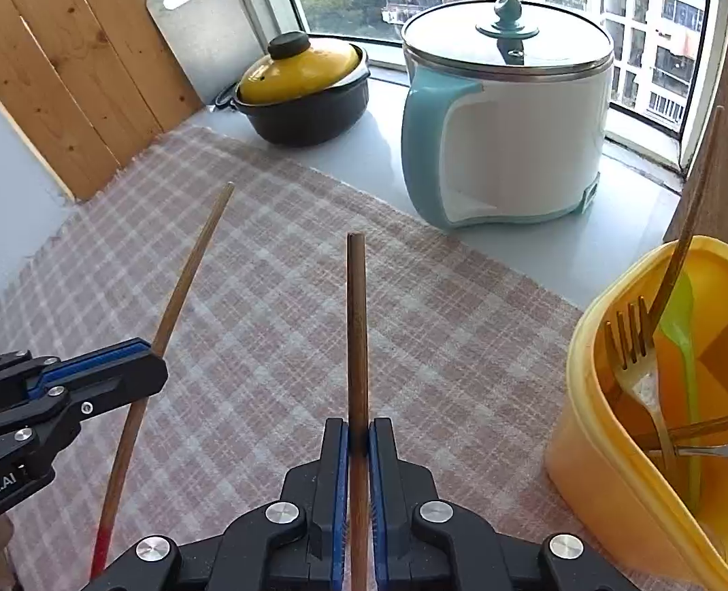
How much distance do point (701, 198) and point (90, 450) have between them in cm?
46.0

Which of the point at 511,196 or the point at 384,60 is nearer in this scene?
the point at 511,196

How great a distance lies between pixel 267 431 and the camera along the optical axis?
28.4 cm

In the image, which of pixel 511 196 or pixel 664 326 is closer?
pixel 664 326

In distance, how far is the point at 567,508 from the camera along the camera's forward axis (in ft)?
0.689

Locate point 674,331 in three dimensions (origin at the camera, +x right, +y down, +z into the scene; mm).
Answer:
(145, 14, 156)

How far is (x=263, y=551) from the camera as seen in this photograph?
0.065m

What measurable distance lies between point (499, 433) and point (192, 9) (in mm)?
709

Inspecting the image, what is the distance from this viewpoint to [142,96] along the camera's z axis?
545 millimetres

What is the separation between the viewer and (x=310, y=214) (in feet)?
1.308

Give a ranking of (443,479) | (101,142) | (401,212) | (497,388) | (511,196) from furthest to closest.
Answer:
1. (101,142)
2. (401,212)
3. (511,196)
4. (497,388)
5. (443,479)

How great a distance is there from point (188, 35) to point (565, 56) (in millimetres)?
576

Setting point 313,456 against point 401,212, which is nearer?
point 313,456

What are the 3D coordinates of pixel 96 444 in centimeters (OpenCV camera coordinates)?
(-24.3, 13.1, 30.6)

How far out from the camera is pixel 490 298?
305 millimetres

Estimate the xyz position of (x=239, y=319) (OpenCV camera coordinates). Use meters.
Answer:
(-0.106, 0.020, 0.346)

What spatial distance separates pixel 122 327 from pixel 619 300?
42.1cm

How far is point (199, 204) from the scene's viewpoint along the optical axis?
457 millimetres

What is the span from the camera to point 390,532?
7.4 cm

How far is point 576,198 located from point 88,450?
19.18 inches

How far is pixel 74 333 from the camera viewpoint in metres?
0.392

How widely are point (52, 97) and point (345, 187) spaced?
472 mm

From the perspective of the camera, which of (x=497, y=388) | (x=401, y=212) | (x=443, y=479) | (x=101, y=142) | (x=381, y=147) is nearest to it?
(x=443, y=479)
